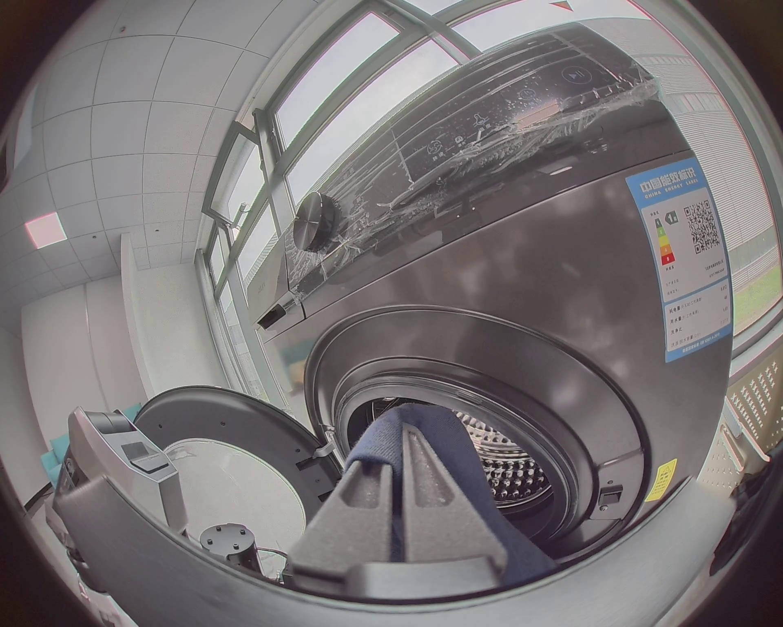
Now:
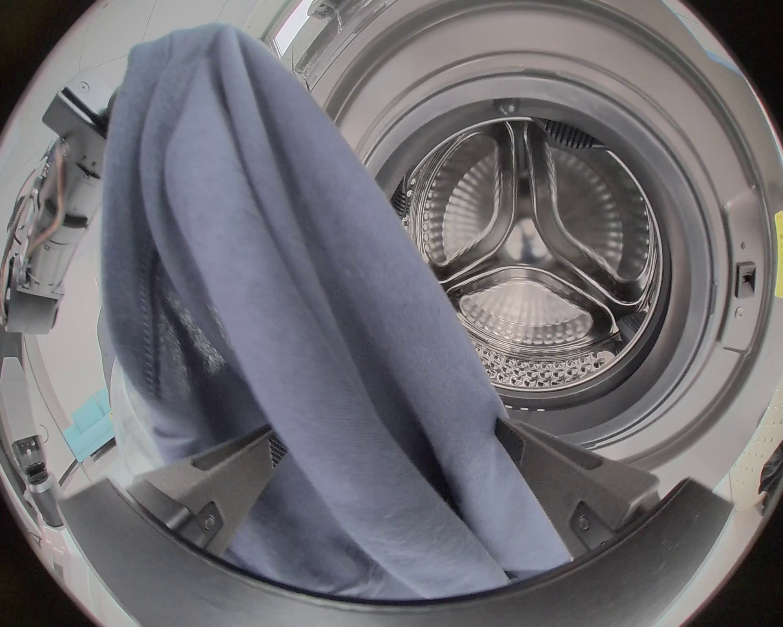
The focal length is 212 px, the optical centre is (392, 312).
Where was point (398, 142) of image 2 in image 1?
[375, 398]
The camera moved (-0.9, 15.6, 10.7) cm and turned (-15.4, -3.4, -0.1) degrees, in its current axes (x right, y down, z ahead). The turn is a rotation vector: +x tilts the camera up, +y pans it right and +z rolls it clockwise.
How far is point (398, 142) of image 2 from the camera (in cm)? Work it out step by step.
In image 1: (375, 398)
Lens distortion: too large to triangulate
Depth by eye ≈ 13.0 cm
